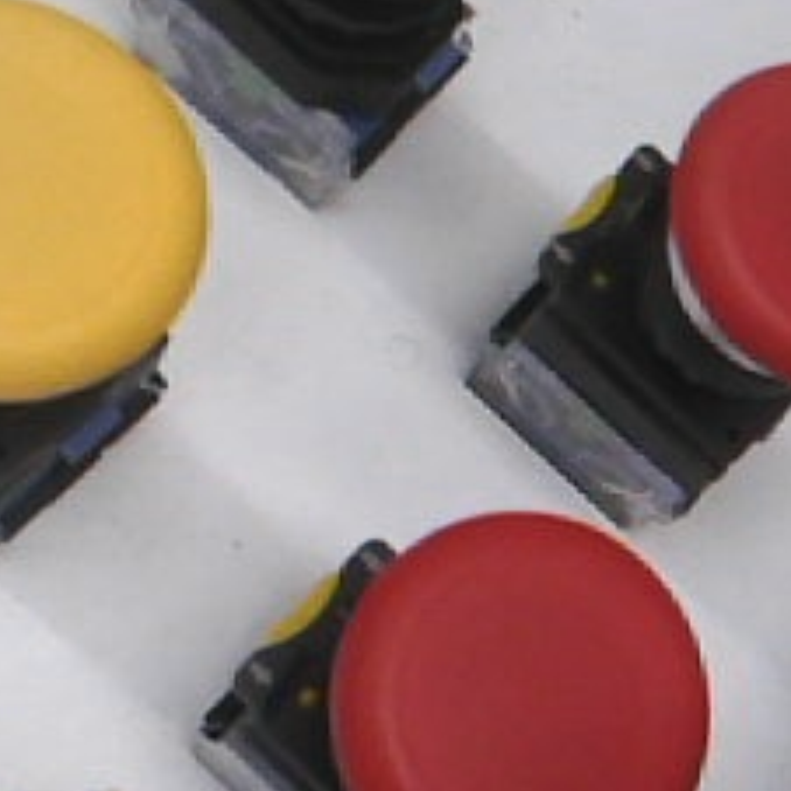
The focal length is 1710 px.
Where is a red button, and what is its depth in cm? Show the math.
Location: (516, 666)
Edges: (330, 712), (708, 712)
Apparent size = 708 − 330 = 378 px
Physical size ≈ 3.7 cm
Depth = focal length × physical size / apparent size = 1710 × 3.7 / 378 = 16.7 cm
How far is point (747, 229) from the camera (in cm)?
18.5
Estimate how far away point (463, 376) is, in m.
0.249
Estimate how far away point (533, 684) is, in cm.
16.5
